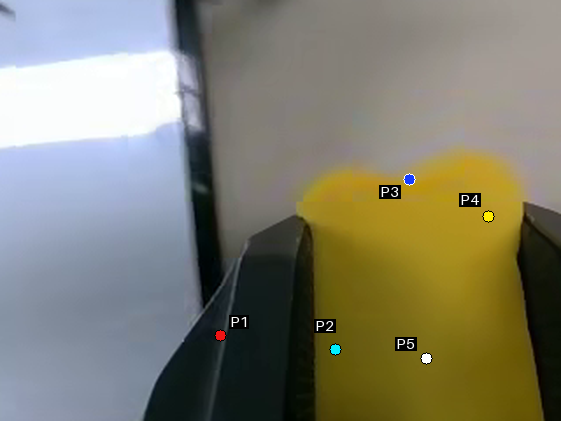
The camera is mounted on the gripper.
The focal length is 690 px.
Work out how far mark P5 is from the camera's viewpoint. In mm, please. Approx. 84 mm.
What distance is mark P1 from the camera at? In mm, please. Approx. 71 mm.
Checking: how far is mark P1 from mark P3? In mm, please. Approx. 37 mm.
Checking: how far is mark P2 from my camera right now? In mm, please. Approx. 87 mm.
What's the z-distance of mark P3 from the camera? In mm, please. Approx. 94 mm.
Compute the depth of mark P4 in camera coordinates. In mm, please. Approx. 91 mm.
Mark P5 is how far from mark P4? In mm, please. Approx. 21 mm.
